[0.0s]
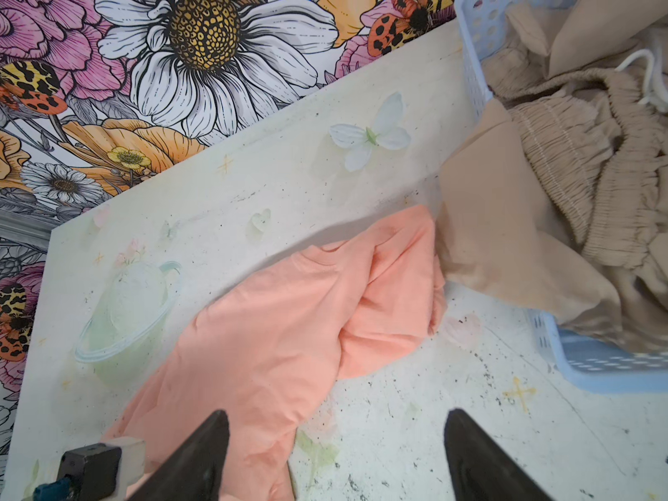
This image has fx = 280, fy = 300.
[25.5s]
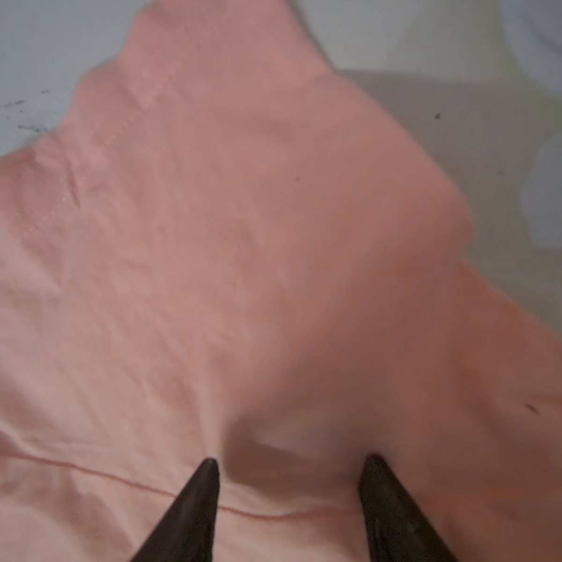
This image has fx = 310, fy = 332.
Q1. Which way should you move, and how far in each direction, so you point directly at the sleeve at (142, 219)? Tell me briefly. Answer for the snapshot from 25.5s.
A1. 5.0 centimetres left and 6.1 centimetres up.

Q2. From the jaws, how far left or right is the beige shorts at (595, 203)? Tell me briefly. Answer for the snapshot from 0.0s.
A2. Just about 20.6 centimetres right.

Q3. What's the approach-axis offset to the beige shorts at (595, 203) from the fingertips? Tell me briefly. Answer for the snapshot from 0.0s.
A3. The beige shorts at (595, 203) are 15.5 centimetres ahead.

